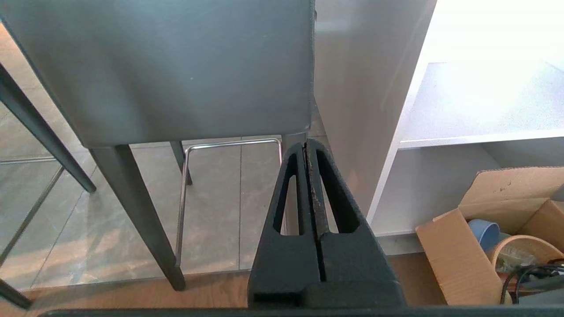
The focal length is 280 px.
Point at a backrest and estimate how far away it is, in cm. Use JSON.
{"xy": [165, 69], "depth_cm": 37.2}
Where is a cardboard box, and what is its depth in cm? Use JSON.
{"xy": [510, 193], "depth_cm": 70.7}
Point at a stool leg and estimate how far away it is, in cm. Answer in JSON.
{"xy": [114, 159], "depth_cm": 47.9}
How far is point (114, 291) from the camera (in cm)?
79.8
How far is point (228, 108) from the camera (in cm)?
42.5
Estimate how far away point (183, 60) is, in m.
0.366
